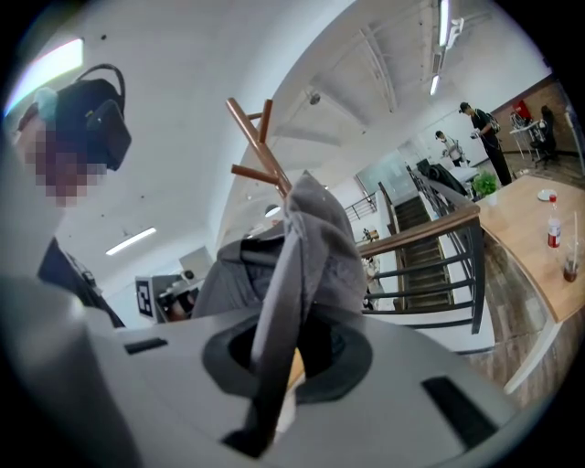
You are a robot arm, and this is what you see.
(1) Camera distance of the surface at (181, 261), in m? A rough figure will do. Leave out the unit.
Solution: 3.3
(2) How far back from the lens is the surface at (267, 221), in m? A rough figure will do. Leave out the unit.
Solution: 6.8
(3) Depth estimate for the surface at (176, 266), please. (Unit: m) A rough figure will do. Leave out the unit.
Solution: 3.3
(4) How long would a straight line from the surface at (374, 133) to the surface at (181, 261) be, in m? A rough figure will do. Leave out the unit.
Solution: 7.8
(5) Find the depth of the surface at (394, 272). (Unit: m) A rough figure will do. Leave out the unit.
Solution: 0.7
